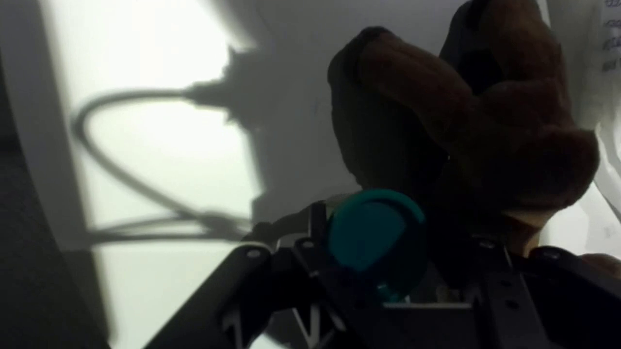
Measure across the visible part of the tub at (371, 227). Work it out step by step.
Actual size ≈ 4.9 cm
Edge pixels: (339, 205), (424, 270)
Size in pixels = sqrt((424 - 339)^2 + (270 - 205)^2) = 107 px
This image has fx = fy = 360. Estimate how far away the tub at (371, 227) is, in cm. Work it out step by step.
Depth = focal length * actual size / size in pixels = 360 * 4.9 / 107 = 16.5 cm
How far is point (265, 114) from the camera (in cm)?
21.0
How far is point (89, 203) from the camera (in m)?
0.211
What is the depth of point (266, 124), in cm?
21.2
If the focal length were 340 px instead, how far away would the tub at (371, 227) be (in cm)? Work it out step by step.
Depth = focal length * actual size / size in pixels = 340 * 4.9 / 107 = 15.6 cm
